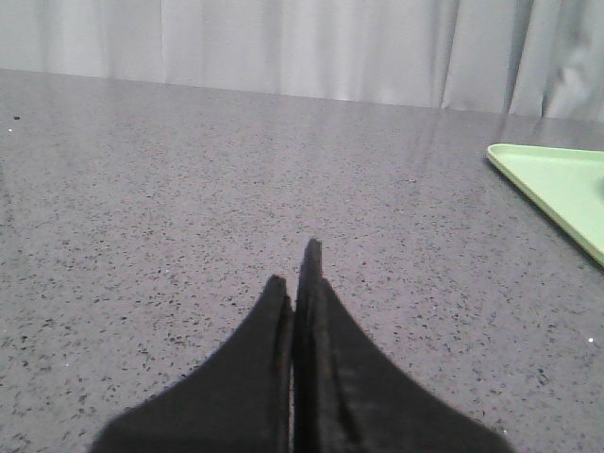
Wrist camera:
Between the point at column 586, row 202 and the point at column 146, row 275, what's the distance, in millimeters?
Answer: 375
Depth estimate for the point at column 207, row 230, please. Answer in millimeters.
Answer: 318
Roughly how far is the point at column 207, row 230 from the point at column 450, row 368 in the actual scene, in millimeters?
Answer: 178
